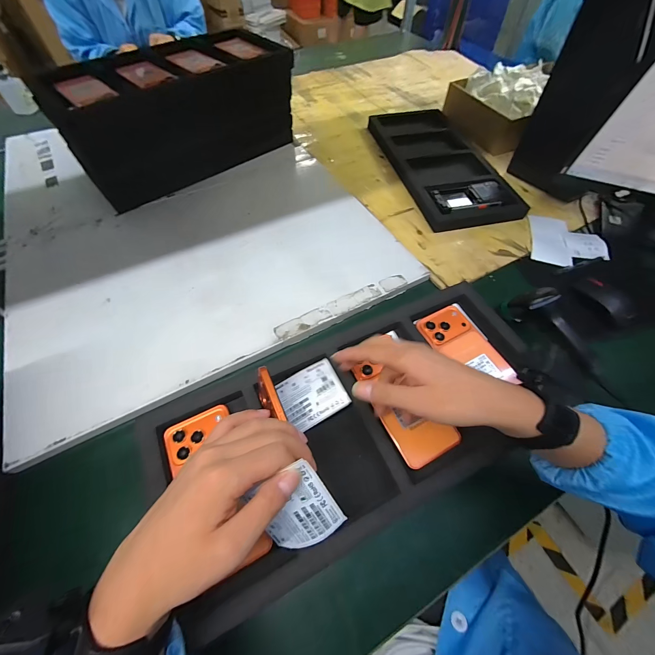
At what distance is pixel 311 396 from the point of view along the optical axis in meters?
0.360

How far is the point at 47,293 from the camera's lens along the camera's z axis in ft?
1.709

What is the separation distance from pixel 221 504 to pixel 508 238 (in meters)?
0.708

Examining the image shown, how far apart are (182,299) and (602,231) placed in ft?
2.875

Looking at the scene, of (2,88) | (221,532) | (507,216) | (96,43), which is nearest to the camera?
(221,532)

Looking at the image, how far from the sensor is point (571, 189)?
674 millimetres

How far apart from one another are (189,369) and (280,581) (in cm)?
29.6

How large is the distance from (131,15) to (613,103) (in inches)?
57.28

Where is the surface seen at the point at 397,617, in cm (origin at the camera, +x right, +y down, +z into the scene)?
(7.7, 32.1, 32.8)

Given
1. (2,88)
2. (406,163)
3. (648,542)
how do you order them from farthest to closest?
(2,88) → (406,163) → (648,542)

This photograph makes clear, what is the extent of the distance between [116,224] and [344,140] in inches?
24.74

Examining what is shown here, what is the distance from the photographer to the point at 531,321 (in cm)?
49.5

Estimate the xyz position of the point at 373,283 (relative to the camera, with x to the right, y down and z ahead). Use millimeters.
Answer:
(85, -82, 547)

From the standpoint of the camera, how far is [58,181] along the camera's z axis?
0.696 metres

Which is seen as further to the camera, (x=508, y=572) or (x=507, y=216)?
(x=507, y=216)

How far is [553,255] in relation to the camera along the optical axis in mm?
621

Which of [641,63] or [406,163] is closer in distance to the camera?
[641,63]

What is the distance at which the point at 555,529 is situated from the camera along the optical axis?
3.200 feet

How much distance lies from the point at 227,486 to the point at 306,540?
10.1cm

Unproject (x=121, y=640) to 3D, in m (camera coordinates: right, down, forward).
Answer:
(-0.125, 0.191, 0.181)

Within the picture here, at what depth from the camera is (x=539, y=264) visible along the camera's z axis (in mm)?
597

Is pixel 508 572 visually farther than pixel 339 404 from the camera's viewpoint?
Yes

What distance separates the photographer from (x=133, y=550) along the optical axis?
202 millimetres
